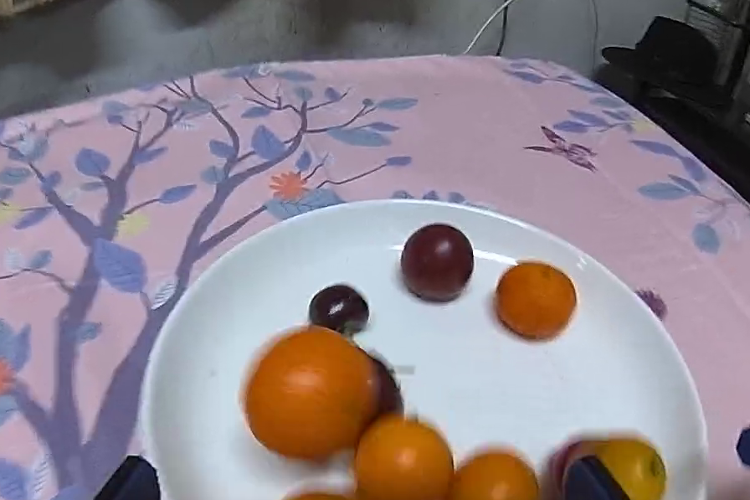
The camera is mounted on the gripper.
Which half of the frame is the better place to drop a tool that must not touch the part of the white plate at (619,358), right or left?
left
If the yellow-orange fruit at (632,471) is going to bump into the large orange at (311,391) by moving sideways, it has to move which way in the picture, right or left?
left
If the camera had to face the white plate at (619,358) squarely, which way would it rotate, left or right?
right
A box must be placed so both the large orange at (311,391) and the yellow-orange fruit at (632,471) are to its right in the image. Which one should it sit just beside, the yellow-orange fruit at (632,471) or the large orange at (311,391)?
the large orange
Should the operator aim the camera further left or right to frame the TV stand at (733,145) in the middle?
right
